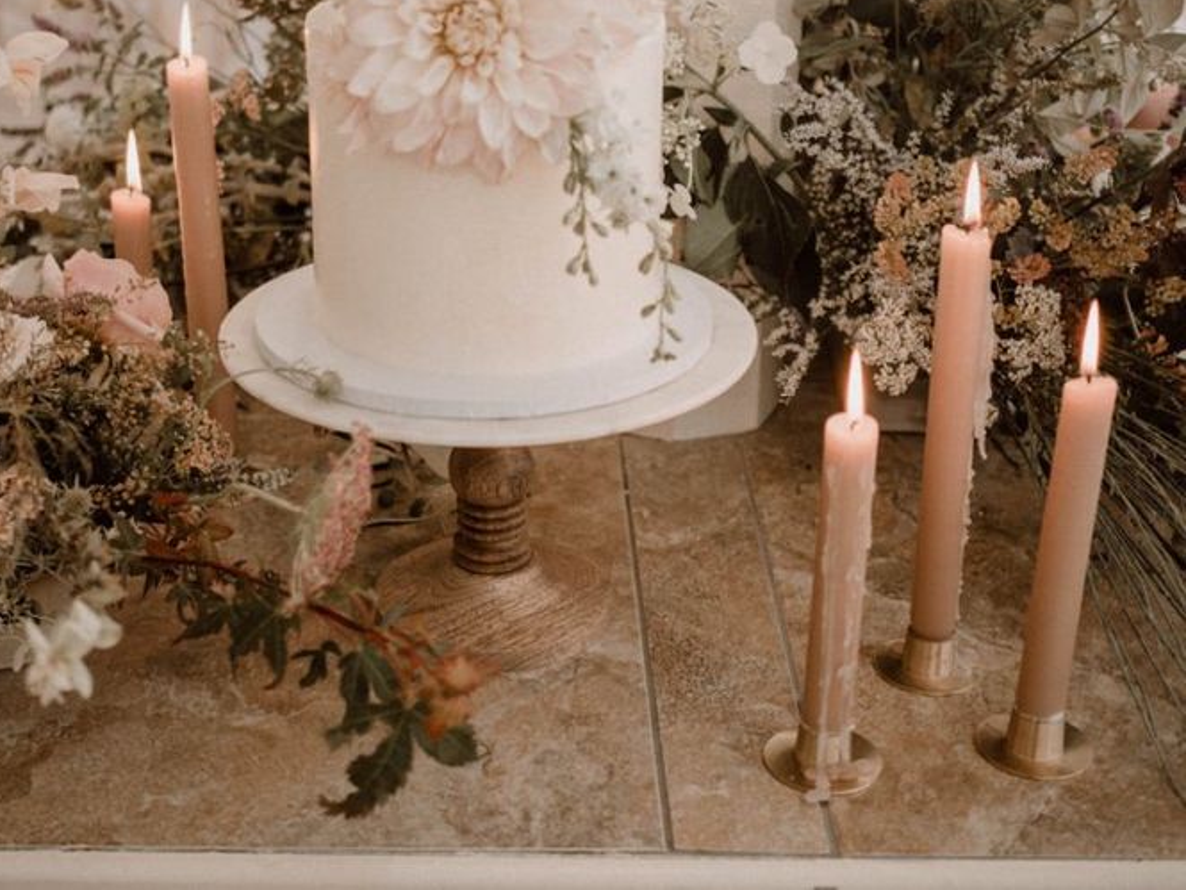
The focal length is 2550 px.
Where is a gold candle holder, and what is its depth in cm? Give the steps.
Location: (1033, 746)
Endpoints: (972, 737), (1090, 757)
Size in the image = sqrt((1090 - 972)^2 + (757 - 737)^2) = 120 px
Physical size: about 6.0 cm
Distance = focal length * physical size / size in the image = 2550 * 6.0 / 120 = 127.5 cm
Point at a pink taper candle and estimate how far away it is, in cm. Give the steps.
Location: (953, 420)
Endpoints: (931, 641), (974, 163)
Size in the image = sqrt((974 - 931)^2 + (641 - 163)^2) = 480 px
Physical size: about 24.6 cm
Distance = focal length * physical size / size in the image = 2550 * 24.6 / 480 = 130.7 cm
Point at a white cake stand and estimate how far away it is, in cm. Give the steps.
Location: (494, 487)
Endpoints: (254, 396), (746, 370)
Size in the image = sqrt((746 - 254)^2 + (396 - 370)^2) = 493 px
Physical size: about 27.2 cm
Distance = focal length * physical size / size in the image = 2550 * 27.2 / 493 = 140.7 cm
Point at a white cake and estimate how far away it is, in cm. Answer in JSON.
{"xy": [387, 156], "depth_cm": 128.6}
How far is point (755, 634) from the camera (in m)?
1.41
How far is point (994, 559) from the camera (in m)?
1.48
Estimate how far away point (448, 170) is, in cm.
127.7
